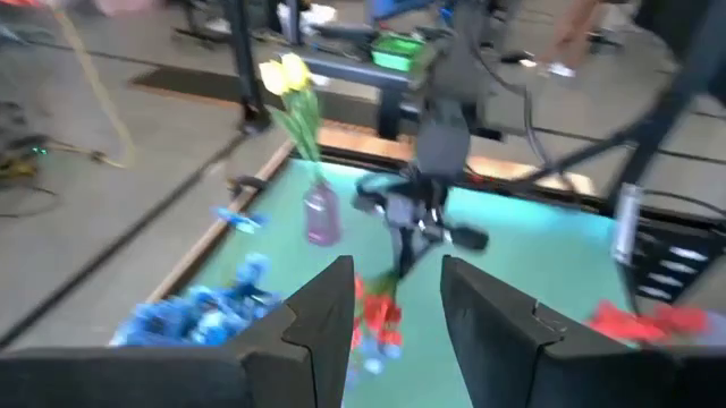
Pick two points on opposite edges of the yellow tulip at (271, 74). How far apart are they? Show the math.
Actual size ≈ 5.2 cm
Opposite edges: (268, 61), (278, 95)
Size in the image = √((278 − 268)² + (95 − 61)²) = 35 px
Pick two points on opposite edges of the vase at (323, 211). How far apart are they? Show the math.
Actual size ≈ 6.0 cm
Opposite edges: (306, 213), (339, 211)
Size in the image = √((339 − 306)² + (213 − 211)²) = 33 px
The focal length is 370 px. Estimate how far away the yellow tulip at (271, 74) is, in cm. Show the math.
Distance from the camera = focal length × actual size / size in the image = 370 × 5.2 / 35 = 55.0 cm
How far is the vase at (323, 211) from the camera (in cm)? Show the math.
Distance from the camera = focal length × actual size / size in the image = 370 × 6.0 / 33 = 67.3 cm
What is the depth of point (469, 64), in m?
0.471
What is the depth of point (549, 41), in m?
4.653
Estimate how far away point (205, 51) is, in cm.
396.6
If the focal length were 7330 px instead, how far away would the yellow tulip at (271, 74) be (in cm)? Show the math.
Distance from the camera = focal length × actual size / size in the image = 7330 × 5.2 / 35 = 1089.0 cm
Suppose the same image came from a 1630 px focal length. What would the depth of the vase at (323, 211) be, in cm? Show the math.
Distance from the camera = focal length × actual size / size in the image = 1630 × 6.0 / 33 = 296.4 cm
